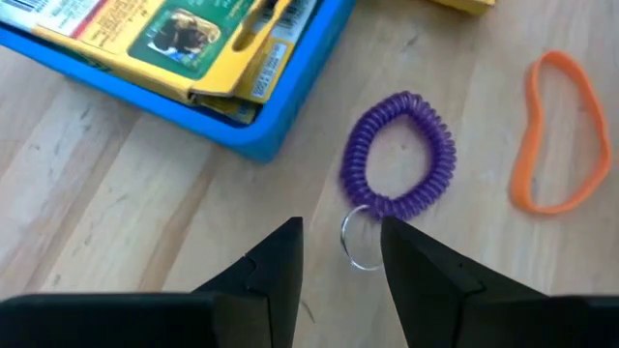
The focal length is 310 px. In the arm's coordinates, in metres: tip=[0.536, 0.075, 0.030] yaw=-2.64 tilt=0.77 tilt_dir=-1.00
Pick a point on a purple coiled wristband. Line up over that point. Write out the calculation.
Purple coiled wristband: at (398, 156)
Going straight down, the gripper lands at: (339, 239)
Error right in the image ≈ 0.027 m
Error up in the image ≈ 0.034 m
Image right, in the arm's axes = (cos(yaw), sin(yaw)) = (cos(-2.64), sin(-2.64)) = (-0.877, -0.481)
Image up, in the arm's axes = (-sin(yaw), cos(yaw)) = (0.481, -0.877)
Move = error right × image right + error up × image up = 0.027 × (-0.877, -0.481) + 0.034 × (0.481, -0.877) = (-0.007, -0.043) m
New position = tip + move = (0.536, 0.075) + (-0.007, -0.043) = (0.529, 0.032) m
Distance to move = √((-0.007)² + (-0.043)²) = 0.044 m
Lined up before moving (within 0.02 m)? 0.044 ≥ 0.02, so no
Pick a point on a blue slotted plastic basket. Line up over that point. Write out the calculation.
Blue slotted plastic basket: at (247, 136)
Going straight down, the gripper lands at: (339, 239)
Error right in the image ≈ -0.024 m
Error up in the image ≈ 0.016 m
Image right, in the arm's axes = (cos(yaw), sin(yaw)) = (cos(-2.64), sin(-2.64)) = (-0.877, -0.481)
Image up, in the arm's axes = (-sin(yaw), cos(yaw)) = (0.481, -0.877)
Move = error right × image right + error up × image up = -0.024 × (-0.877, -0.481) + 0.016 × (0.481, -0.877) = (0.029, -0.002) m
New position = tip + move = (0.536, 0.075) + (0.029, -0.002) = (0.565, 0.073) m
Distance to move = √(0.029² + (-0.002)²) = 0.029 m
Lined up before moving (within 0.02 m)? 0.029 ≥ 0.02, so no
